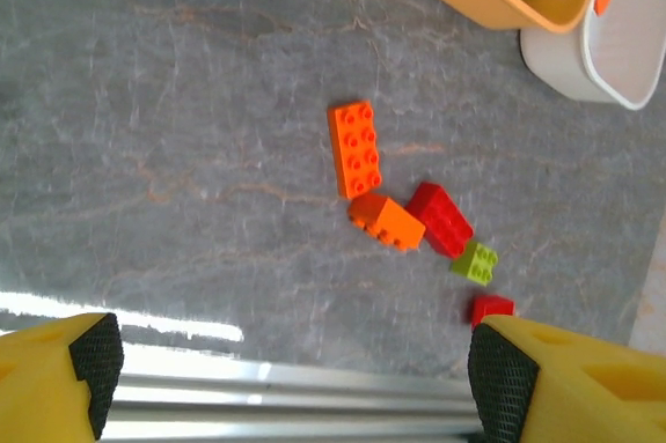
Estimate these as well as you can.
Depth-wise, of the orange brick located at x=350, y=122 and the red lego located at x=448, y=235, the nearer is the orange brick.
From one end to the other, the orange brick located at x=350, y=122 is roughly 6 cm.
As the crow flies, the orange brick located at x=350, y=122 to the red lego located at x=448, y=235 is 14 cm.
